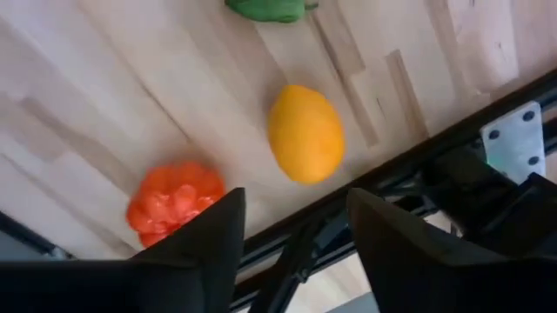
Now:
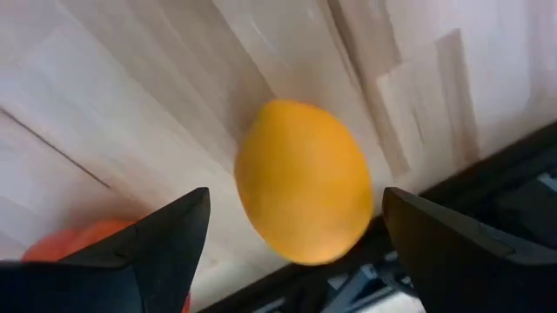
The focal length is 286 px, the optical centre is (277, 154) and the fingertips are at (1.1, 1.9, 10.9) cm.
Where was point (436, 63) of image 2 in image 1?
[387, 69]
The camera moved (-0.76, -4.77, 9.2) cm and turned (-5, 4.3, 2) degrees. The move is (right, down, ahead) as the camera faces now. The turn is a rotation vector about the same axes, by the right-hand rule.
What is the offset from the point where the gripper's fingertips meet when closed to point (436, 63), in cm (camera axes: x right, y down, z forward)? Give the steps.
In image 1: (387, 69)
Lens distortion: small
Without the rotation = (387, 69) rotated by (5, -4.3, -2) degrees = (362, 40)
Disparity in x = 362 − 436 = -74 px
Pixels from centre = 362 − 277 = 85 px
Depth = (focal length × move right − pixels from centre × move ahead) / disparity = (286 × (-0.76) − 85 × 9.2) / (-74) = (-217.36 − 782) / (-74) = -999.36 / (-74) = 13.5 cm
Right of the camera = (x − centre x) × depth / focal length = (436 − 277) × 13.5 / 286 = 7.5 cm
Down from the camera = (y − centre y) × depth / focal length = (63 − 154) × 13.5 / 286 = -4.3 cm
From the fingertips = (right, down, depth) − fingertips = (7.5, -4.3, 13.5) − (1.1, 1.9, 10.9) = (6.4, -6.2, 2.6) cm
Would closing now pinch that exact spot? no
